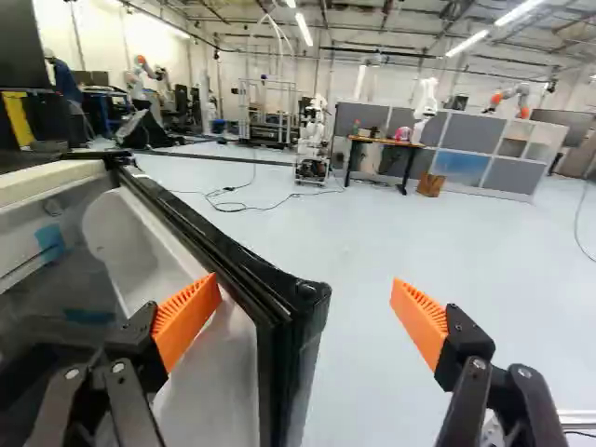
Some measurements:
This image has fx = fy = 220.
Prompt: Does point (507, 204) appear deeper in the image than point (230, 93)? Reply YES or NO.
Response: NO

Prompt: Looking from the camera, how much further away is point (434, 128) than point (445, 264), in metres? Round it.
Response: 1.6

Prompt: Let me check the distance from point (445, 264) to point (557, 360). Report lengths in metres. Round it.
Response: 0.8

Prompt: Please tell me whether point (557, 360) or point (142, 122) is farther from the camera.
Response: point (142, 122)

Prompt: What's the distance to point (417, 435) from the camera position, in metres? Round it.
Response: 0.7

